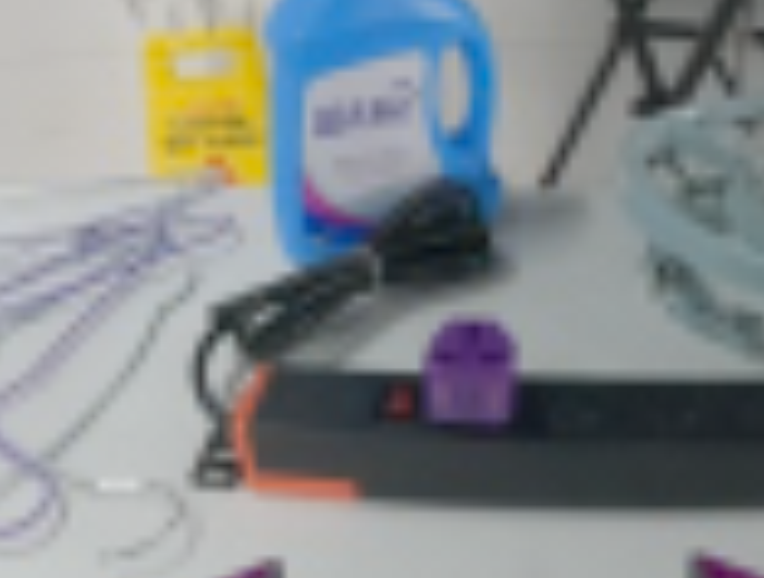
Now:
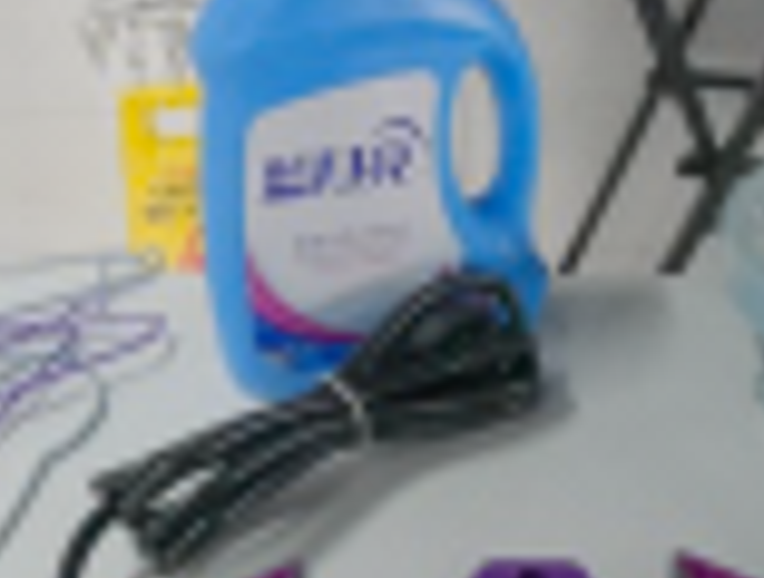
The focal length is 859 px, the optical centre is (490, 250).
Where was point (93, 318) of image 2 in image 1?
[177, 219]
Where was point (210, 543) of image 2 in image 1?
[284, 347]
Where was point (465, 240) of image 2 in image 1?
[444, 161]
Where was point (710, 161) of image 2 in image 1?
[657, 102]
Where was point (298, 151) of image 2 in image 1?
[337, 102]
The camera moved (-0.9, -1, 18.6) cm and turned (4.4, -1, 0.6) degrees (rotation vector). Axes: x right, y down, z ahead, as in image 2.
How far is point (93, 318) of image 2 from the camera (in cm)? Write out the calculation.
In image 1: (177, 219)
Lens distortion: too large to triangulate
Depth ~ 41.4 cm
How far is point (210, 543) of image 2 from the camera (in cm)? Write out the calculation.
In image 1: (284, 347)
Lens distortion: too large to triangulate
Depth ~ 26.7 cm
